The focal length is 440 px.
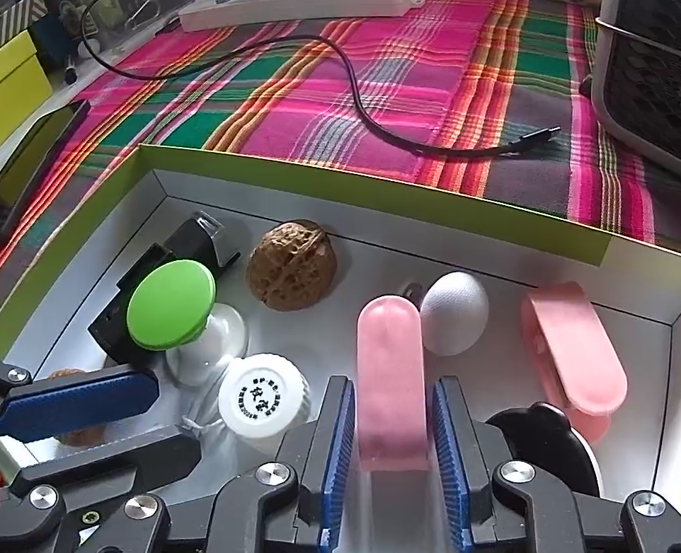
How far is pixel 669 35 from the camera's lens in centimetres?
11.8

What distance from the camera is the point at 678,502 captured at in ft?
0.24

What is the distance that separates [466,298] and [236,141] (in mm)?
164

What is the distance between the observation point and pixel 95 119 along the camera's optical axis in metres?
0.31

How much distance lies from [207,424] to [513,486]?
0.10 meters

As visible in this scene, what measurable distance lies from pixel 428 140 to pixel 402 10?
0.638 feet

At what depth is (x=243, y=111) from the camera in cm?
25.1

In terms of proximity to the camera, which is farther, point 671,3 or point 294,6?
point 294,6

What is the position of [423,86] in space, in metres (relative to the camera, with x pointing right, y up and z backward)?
(0.046, 0.111, -0.235)

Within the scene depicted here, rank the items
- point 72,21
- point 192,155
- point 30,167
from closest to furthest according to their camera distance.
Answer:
point 192,155 → point 30,167 → point 72,21

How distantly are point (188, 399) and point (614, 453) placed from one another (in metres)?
0.14

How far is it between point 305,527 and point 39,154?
344 millimetres

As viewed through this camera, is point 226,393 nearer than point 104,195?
Yes

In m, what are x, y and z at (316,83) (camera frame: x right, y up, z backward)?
(-0.017, 0.121, -0.256)

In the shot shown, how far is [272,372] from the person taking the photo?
122mm

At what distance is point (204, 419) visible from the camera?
0.14 metres

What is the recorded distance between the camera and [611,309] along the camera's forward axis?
12.7 centimetres

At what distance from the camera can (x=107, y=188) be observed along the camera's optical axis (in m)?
0.18

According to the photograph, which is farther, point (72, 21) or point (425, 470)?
point (72, 21)

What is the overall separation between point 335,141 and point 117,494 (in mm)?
177

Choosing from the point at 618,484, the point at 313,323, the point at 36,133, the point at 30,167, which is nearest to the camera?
the point at 618,484

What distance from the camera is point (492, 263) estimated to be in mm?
140

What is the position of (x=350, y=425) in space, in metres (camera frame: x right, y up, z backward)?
(0.002, -0.037, -0.104)
